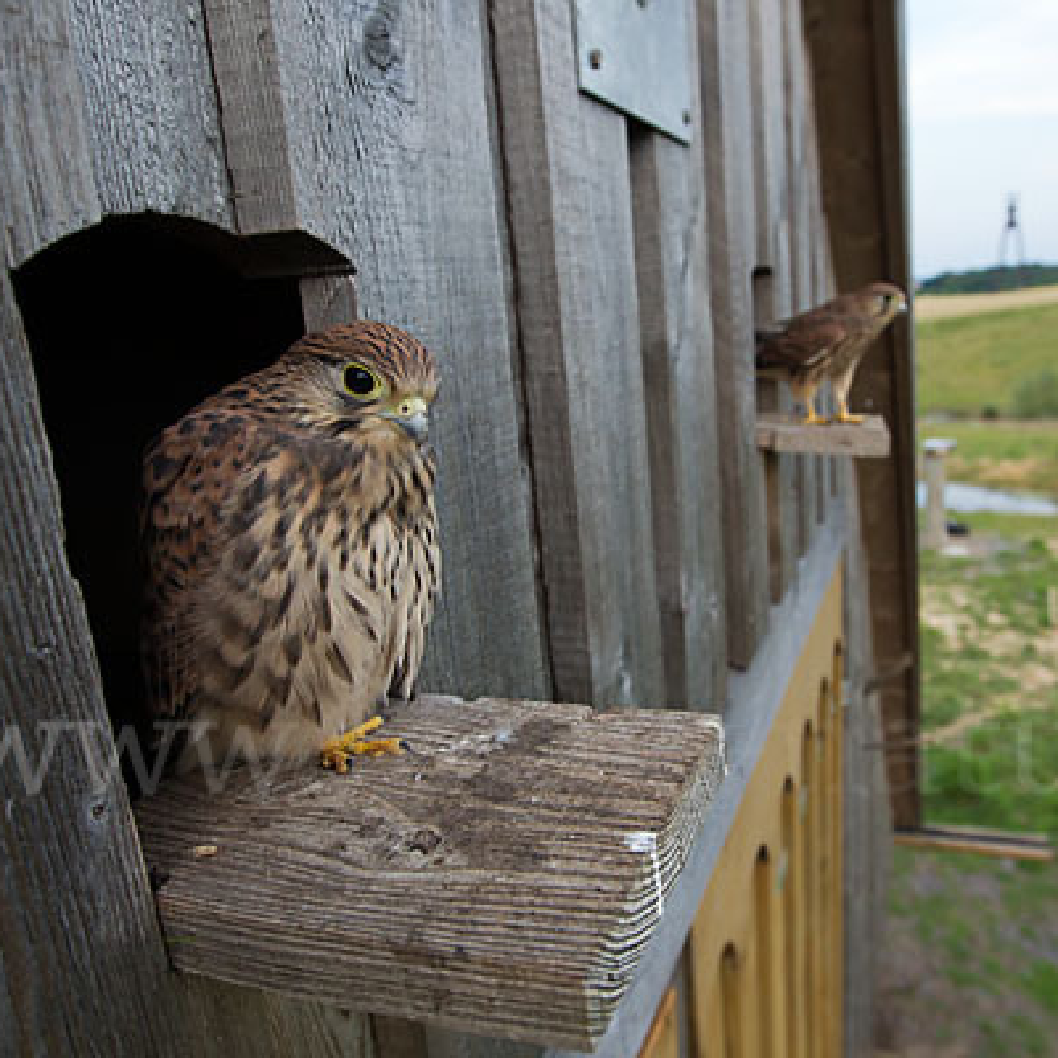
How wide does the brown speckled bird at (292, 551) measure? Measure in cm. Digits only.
14.2
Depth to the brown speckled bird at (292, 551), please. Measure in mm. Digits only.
502
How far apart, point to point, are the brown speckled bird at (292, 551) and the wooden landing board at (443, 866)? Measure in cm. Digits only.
16.8
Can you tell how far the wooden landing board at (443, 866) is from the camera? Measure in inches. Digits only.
16.7
